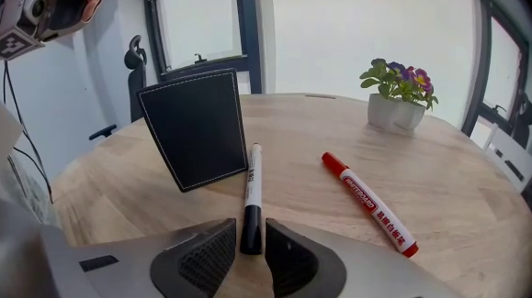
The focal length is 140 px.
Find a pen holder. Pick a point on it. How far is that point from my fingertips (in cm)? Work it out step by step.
Where the fingertips would meet: at (240, 218), depth ~ 10.7 cm
Pen holder: at (192, 114), depth ~ 11.3 cm
Ahead = object depth - fingertip depth = 11.3 - 10.7 = 0.6 cm
Right of the fingertips ~ -4.2 cm
Down from the fingertips ~ -8.7 cm
Distance = sqrt(ahead**2 + right**2 + down**2) = sqrt(0.6**2 + (-4.2)**2 + (-8.7)**2) = 9.7 cm
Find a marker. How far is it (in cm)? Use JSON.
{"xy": [337, 169], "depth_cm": 14.5}
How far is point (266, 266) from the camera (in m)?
0.085
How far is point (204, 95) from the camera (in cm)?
10.9
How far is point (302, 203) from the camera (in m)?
0.127
